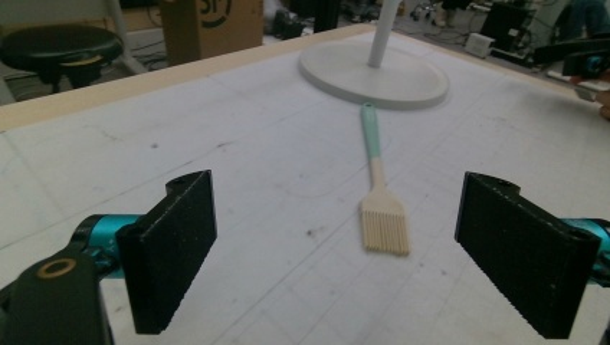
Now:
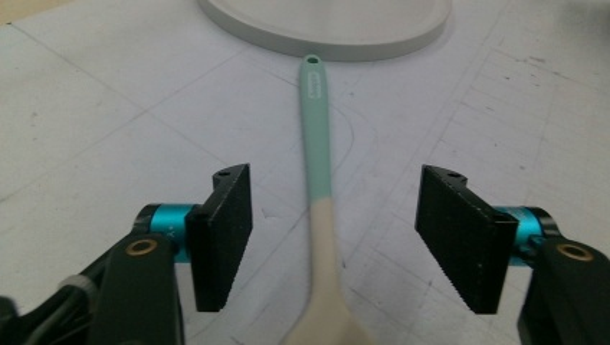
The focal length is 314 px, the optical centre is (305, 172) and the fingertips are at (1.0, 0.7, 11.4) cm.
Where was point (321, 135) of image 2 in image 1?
[375, 138]
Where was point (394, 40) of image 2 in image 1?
[415, 100]
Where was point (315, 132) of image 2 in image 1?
[372, 136]
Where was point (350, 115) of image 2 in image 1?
[389, 133]
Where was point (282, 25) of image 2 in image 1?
[350, 87]
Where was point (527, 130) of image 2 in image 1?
[487, 150]
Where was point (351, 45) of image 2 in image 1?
[389, 100]
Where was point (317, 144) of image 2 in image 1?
[373, 141]
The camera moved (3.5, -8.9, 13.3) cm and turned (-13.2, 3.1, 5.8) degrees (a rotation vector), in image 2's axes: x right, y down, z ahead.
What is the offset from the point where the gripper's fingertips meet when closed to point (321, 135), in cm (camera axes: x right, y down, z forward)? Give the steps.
In image 1: (375, 138)
Lens distortion: small
Corrected for the turn = (375, 138) rotated by (13.2, -3.1, -5.8) degrees = (353, 56)
Shift in y = 56 - 135 = -79 px
Pixels from centre = 56 - 172 = -116 px
Depth = (focal length * move down - pixels from centre * move ahead) / shift = (314 * (-8.9) - (-116) * 13.3) / (-79) = (-2794.6 - (-1542.8)) / (-79) = -1251.8 / (-79) = 15.8 cm
Right of the camera = (x - centre x) * depth / focal length = (321 - 305) * 15.8 / 314 = 0.8 cm
Down from the camera = (y - centre y) * depth / focal length = (135 - 172) * 15.8 / 314 = -1.9 cm
Offset = (right, down, depth) - fingertips = (0.8, -1.9, 15.8) - (1.0, 0.7, 11.4) = (-0.2, -2.6, 4.4) cm
Would closing now pinch that exact spot? no
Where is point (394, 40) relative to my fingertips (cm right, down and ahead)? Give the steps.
In image 1: (415, 100)
Lens distortion: small
Corrected for the turn = (415, 100) rotated by (13.2, -3.1, -5.8) degrees = (393, 9)
Shift in y = 9 - 40 = -31 px
Pixels from centre = 9 - 172 = -163 px
Depth = (focal length * move down - pixels from centre * move ahead) / shift = (314 * (-8.9) - (-163) * 13.3) / (-31) = (-2794.6 - (-2167.9)) / (-31) = -626.7 / (-31) = 20.2 cm
Right of the camera ~ 5.9 cm
Down from the camera ~ -8.6 cm
Offset = (right, down, depth) - fingertips = (5.9, -8.6, 20.2) - (1.0, 0.7, 11.4) = (4.9, -9.3, 8.8) cm
Would closing now pinch that exact spot? no
